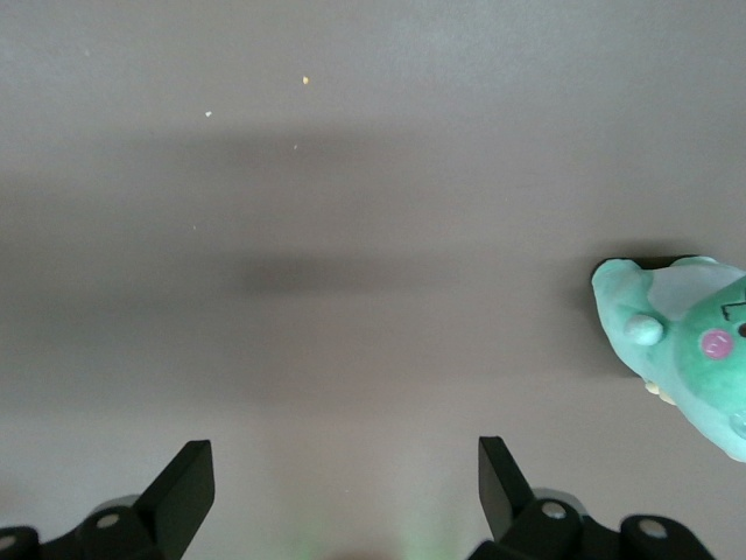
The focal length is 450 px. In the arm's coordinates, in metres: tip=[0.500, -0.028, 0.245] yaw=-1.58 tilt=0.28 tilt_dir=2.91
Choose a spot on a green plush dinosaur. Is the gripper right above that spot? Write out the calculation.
Green plush dinosaur: at (671, 320)
Spot straight below the gripper: (377, 242)
Gap right in the image ≈ 0.200 m
Gap up in the image ≈ -0.020 m
Image right, in the arm's axes = (cos(yaw), sin(yaw)) = (cos(-1.58), sin(-1.58)) = (-0.009, -1.000)
Image up, in the arm's axes = (-sin(yaw), cos(yaw)) = (1.000, -0.009)
Move = gap right × image right + gap up × image up = 0.200 × (-0.009, -1.000) + (-0.020) × (1.000, -0.009) = (-0.022, -0.200) m
New position = tip + move = (0.500, -0.028) + (-0.022, -0.200) = (0.478, -0.228) m
Distance to move = √((-0.022)² + (-0.200)²) = 0.201 m
Lined up (within 0.02 m)? 0.201 ≥ 0.02, so no
